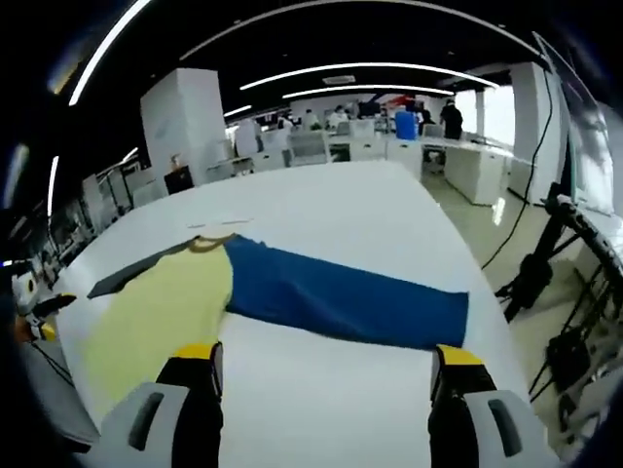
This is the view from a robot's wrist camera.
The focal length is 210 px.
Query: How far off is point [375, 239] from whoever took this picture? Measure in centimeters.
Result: 35.7 cm
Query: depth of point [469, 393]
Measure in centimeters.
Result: 5.1 cm
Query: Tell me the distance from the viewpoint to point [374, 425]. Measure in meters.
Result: 0.124 m
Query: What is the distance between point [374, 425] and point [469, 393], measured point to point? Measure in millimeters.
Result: 118 mm
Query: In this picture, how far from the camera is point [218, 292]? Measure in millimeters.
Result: 276 mm
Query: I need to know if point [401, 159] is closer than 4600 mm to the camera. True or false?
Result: True
